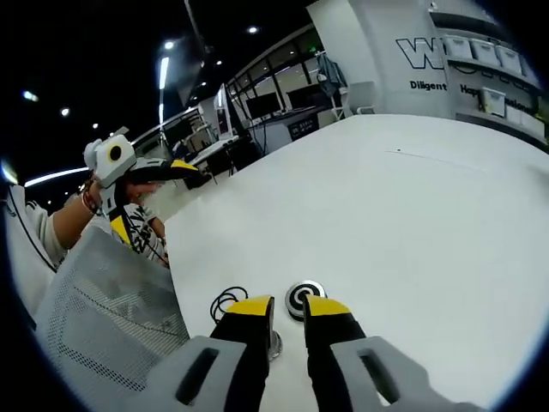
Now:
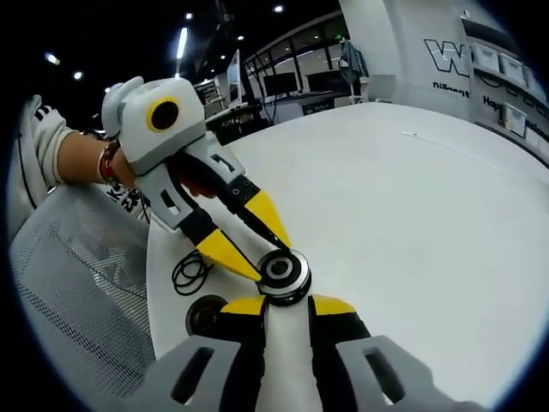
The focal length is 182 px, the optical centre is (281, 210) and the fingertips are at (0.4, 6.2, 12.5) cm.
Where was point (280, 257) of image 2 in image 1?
[303, 287]
